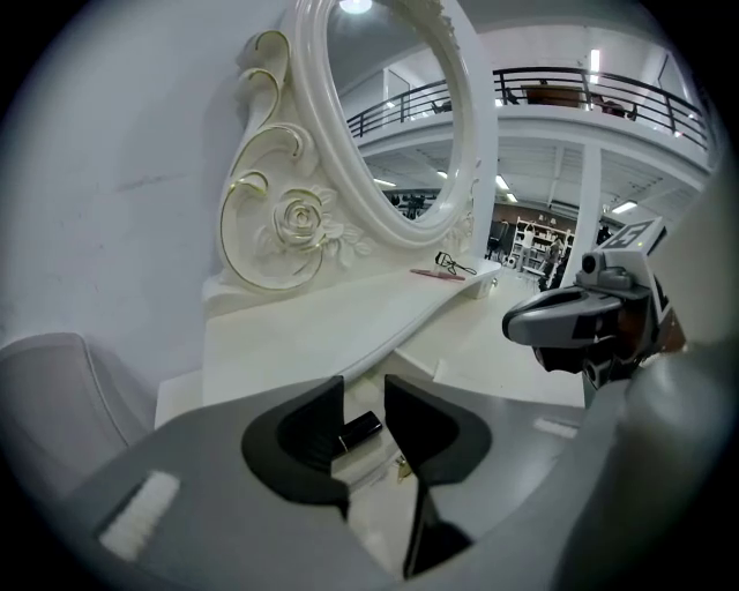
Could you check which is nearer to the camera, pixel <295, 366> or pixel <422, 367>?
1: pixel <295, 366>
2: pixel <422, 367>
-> 1
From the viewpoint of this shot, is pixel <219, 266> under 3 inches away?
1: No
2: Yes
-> 1
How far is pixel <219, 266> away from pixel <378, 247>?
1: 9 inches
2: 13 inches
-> 1
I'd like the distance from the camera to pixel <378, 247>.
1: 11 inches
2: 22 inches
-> 1
